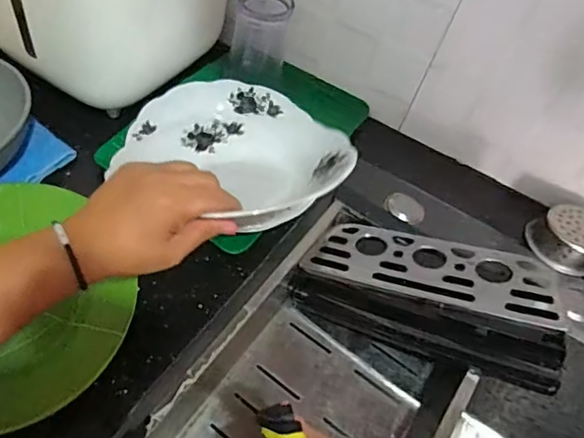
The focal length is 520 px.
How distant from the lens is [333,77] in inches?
26.83

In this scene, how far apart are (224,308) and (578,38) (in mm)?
414

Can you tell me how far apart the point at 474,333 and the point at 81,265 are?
1.276ft

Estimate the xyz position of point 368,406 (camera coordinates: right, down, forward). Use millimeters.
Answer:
(64, 174, 519)

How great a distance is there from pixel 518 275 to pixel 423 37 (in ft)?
0.884

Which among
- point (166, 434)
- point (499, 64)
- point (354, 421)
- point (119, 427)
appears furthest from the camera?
point (499, 64)

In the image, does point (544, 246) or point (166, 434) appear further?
point (544, 246)

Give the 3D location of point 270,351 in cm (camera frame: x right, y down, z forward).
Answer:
(-2.7, 13.1, 52.8)

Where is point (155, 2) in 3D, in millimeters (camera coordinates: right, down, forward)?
(-158, -249, 567)

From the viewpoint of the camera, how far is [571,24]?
0.533 meters

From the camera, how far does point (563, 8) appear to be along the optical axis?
528mm

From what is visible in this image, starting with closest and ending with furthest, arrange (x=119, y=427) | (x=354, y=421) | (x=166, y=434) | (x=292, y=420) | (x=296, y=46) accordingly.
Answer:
(x=292, y=420) → (x=119, y=427) → (x=166, y=434) → (x=354, y=421) → (x=296, y=46)

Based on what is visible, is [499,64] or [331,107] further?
[331,107]

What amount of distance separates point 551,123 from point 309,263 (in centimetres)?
29.2

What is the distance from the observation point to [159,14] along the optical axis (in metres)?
0.579

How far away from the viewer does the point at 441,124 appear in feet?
2.173

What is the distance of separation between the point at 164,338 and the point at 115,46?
1.131 ft

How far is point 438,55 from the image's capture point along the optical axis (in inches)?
24.06

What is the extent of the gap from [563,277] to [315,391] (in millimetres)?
286

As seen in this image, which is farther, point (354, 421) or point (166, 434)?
point (354, 421)

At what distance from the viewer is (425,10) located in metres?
0.585

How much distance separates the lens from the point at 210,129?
1.741 feet

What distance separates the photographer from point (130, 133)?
540 mm
